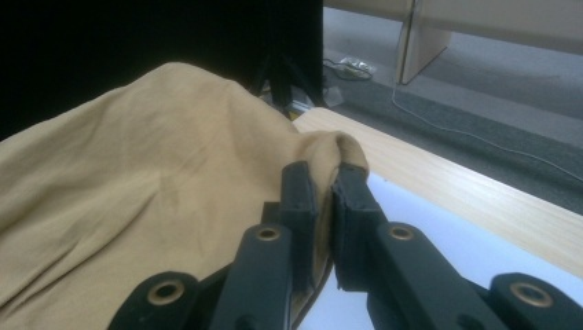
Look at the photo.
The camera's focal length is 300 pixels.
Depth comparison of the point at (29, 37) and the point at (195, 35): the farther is the point at (195, 35).
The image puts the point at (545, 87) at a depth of 1.6 m.
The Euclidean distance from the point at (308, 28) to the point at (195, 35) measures 0.5 m.
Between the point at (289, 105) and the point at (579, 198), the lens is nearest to the point at (579, 198).
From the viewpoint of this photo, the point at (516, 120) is 1.4 m away.
